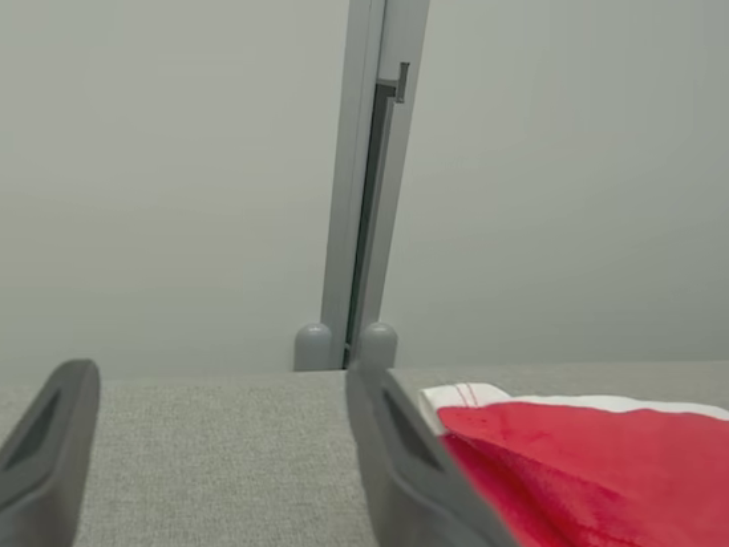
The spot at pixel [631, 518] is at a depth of 20.6 centimeters.
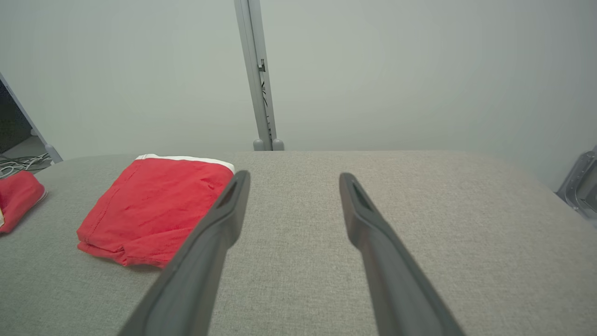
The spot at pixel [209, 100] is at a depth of 72.9 centimeters.
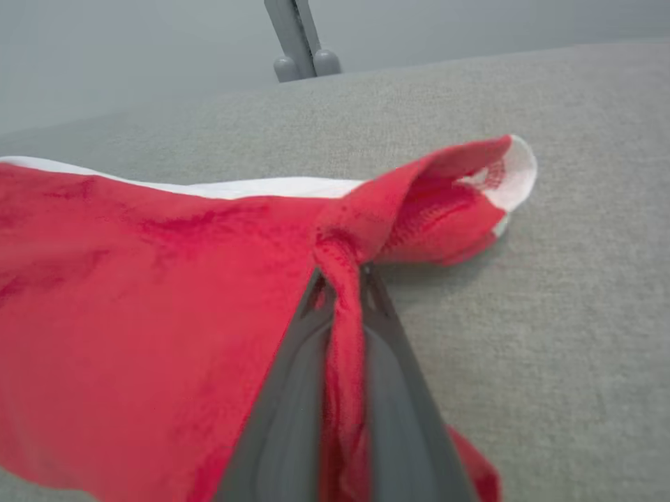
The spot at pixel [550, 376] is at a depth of 10.7 centimeters.
